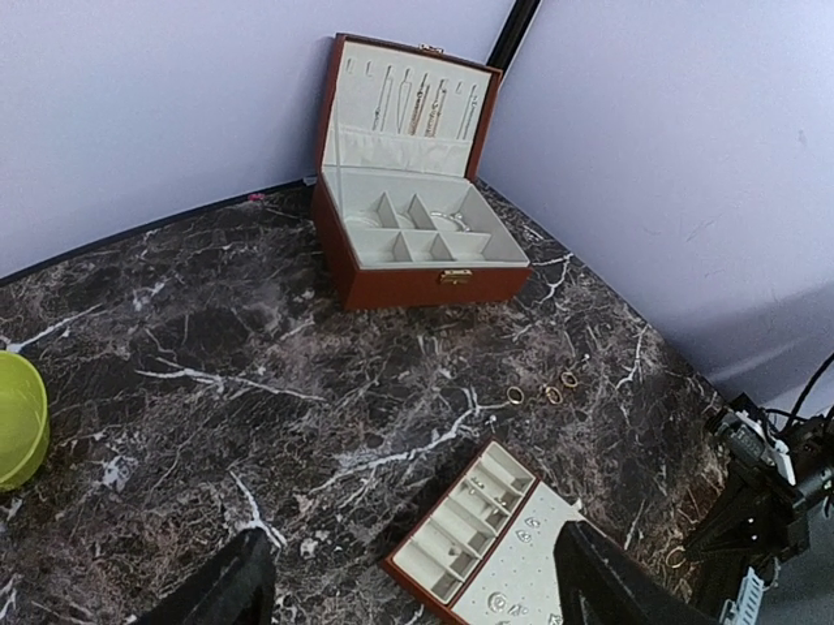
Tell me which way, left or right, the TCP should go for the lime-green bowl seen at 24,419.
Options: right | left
left
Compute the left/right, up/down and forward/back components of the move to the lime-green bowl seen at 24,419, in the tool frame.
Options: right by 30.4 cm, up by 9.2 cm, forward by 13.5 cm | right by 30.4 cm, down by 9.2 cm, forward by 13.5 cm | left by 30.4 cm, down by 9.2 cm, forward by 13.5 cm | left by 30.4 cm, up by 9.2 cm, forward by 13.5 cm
left by 30.4 cm, down by 9.2 cm, forward by 13.5 cm
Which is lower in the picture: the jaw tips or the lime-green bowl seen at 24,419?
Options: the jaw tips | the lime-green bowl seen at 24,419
the jaw tips
